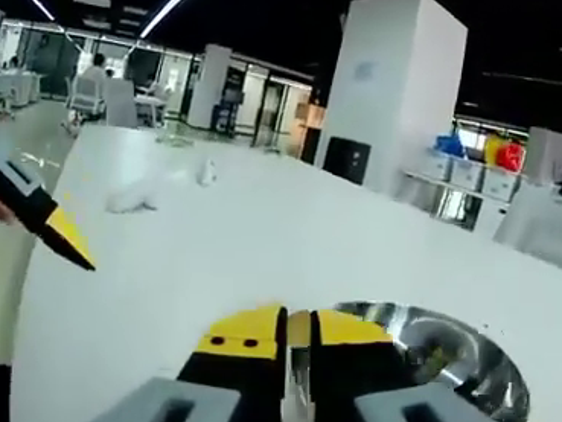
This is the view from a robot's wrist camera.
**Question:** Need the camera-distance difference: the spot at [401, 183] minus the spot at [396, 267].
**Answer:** 233.8 cm

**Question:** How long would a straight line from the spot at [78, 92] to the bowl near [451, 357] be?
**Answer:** 572.2 cm

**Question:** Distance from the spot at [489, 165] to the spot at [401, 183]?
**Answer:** 100.5 cm

